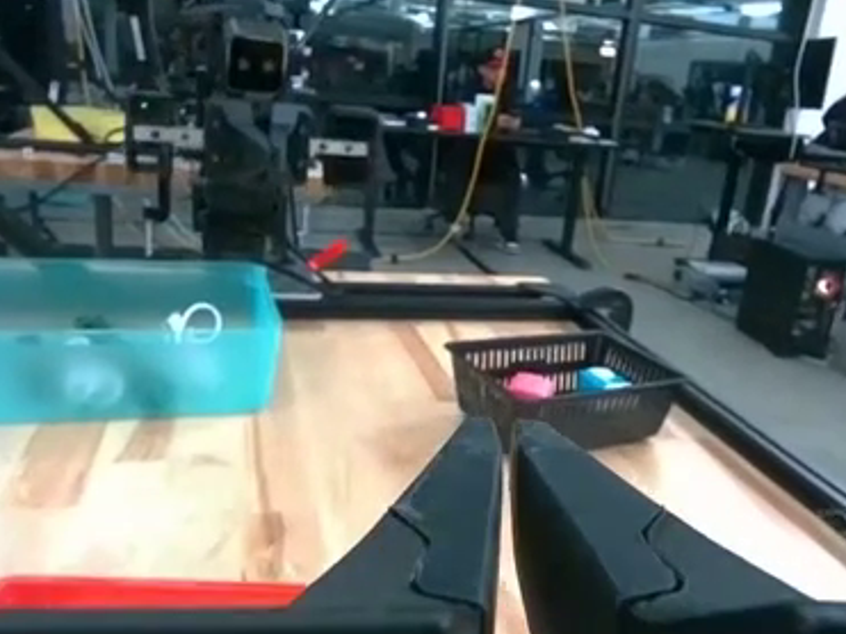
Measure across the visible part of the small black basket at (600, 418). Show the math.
Real span ≈ 15.7 cm
Edge pixels: (460, 394), (674, 388)
Apparent span = √((674 - 460)² + (394 - 388)²) = 214 px
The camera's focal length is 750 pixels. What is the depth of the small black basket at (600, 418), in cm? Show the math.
Distance = focal length × real span / apparent span = 750 × 15.7 / 214 = 55.0 cm
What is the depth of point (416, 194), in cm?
443.5
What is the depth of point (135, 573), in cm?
36.6
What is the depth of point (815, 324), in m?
3.414
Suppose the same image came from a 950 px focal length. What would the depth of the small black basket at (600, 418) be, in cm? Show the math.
Distance = focal length × real span / apparent span = 950 × 15.7 / 214 = 69.7 cm
